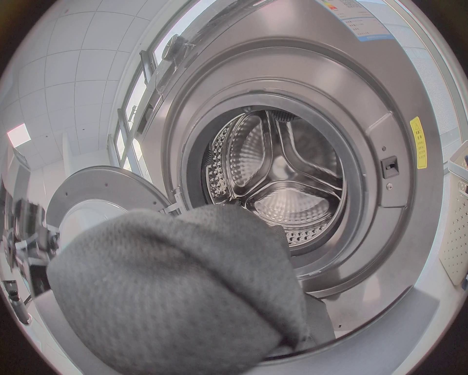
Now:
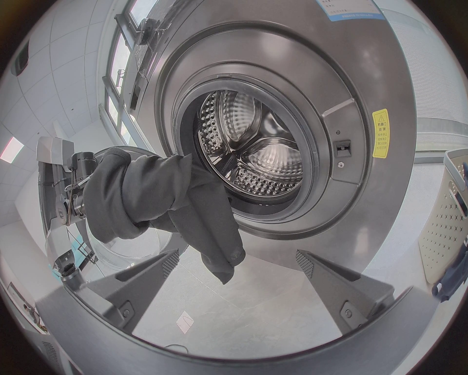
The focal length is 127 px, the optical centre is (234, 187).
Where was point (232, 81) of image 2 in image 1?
[266, 95]
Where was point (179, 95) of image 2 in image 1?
[196, 115]
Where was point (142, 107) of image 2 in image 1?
[150, 130]
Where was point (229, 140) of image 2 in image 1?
[233, 185]
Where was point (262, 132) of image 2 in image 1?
[270, 177]
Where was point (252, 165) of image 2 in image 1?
[258, 214]
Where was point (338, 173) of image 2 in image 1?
[387, 197]
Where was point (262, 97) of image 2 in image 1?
[303, 111]
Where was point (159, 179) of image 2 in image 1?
moved
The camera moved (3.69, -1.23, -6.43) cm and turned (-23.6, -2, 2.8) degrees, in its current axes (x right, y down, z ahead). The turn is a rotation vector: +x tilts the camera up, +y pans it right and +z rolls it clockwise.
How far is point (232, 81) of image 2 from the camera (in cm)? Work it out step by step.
Match in image 1: (266, 95)
Lens distortion: too large to triangulate
Depth by eye ≈ 13.6 cm
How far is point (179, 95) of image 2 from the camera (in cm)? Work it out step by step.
Match in image 1: (196, 115)
Lens distortion: too large to triangulate
Depth by eye ≈ 19.6 cm
